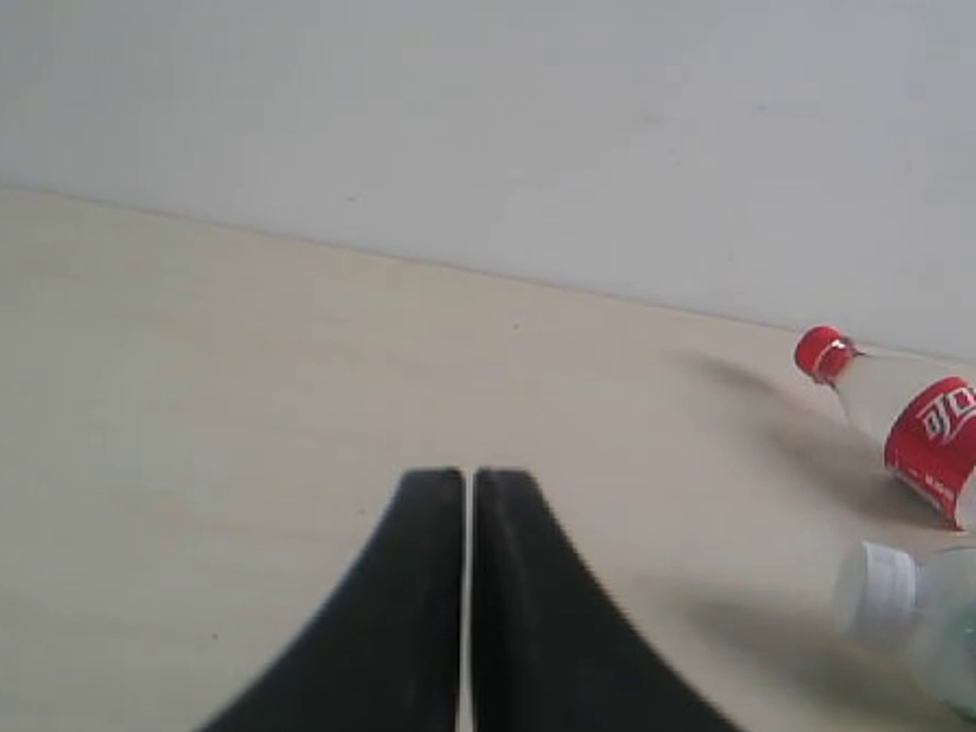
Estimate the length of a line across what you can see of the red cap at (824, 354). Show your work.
Real size: about 2.9 cm
Edges: (803, 335), (842, 370)
Apparent size = sqrt((842 - 803)^2 + (370 - 335)^2) = 52 px
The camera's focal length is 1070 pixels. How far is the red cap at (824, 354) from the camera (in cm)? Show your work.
Distance = focal length * real size / apparent size = 1070 * 2.9 / 52 = 59.7 cm
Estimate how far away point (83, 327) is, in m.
0.551
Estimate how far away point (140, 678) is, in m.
0.361
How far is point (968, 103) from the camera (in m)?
0.660
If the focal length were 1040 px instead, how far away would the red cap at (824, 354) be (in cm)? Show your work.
Distance = focal length * real size / apparent size = 1040 * 2.9 / 52 = 58.0 cm
